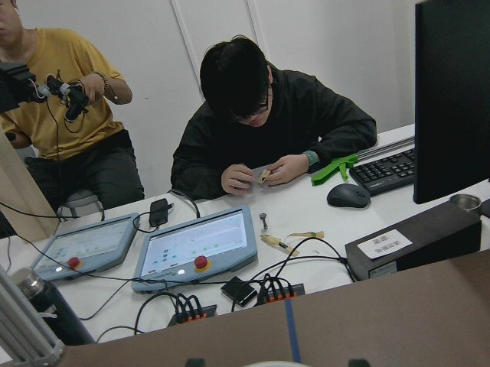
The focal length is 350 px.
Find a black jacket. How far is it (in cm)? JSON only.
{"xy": [308, 114], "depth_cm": 112.5}
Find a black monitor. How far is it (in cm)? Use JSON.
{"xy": [452, 27], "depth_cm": 45.5}
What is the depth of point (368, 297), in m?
0.504
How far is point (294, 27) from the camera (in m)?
2.132
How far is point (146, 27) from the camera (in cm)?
207.8
